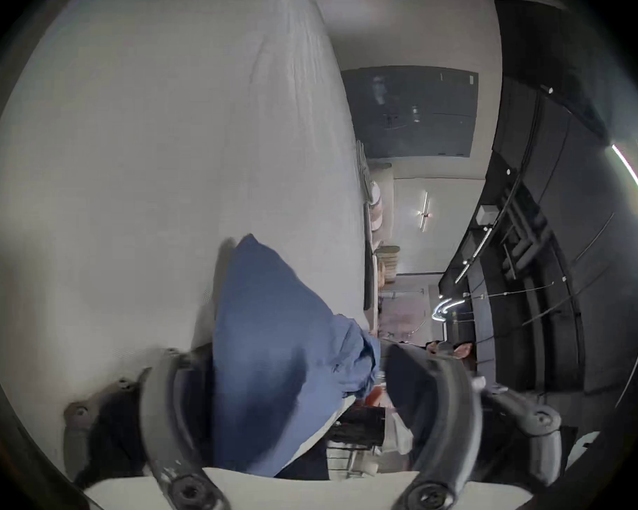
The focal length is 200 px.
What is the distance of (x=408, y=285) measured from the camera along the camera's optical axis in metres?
6.528

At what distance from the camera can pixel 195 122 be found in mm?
91

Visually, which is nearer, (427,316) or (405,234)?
(405,234)

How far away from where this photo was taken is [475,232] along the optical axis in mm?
3750

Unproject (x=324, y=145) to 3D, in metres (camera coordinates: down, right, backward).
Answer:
(-0.238, 0.013, -0.387)

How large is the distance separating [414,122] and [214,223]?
3.153 metres

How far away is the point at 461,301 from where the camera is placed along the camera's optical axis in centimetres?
300.0

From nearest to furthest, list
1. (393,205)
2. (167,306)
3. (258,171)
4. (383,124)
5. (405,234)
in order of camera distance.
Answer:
(167,306) → (258,171) → (383,124) → (393,205) → (405,234)

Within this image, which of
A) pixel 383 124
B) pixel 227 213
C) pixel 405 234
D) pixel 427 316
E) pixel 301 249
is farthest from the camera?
pixel 427 316

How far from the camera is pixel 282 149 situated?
20.7cm

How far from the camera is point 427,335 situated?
5.613 m

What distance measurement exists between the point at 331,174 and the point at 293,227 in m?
0.260

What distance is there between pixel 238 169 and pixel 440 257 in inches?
229.98

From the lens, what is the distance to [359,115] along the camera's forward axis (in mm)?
2298

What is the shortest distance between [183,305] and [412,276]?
21.841ft

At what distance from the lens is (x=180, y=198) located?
0.090 meters

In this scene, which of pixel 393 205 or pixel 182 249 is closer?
pixel 182 249

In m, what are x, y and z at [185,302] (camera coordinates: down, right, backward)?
(0.027, -0.075, -0.093)

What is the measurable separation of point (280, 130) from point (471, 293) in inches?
217.88

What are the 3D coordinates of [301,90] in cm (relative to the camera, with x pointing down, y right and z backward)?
(-27.4, -2.7, -25.7)

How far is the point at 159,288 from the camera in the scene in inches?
3.04

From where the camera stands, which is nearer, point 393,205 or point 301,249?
point 301,249

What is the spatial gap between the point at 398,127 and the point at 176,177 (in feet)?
10.308
